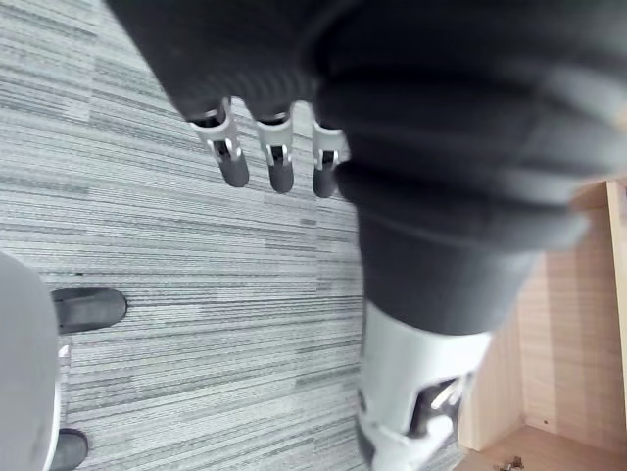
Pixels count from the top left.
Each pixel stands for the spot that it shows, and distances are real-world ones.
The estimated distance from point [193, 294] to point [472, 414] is 36.9 in.
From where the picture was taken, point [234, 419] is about 22.9 in away.
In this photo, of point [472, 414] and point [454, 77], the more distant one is point [472, 414].
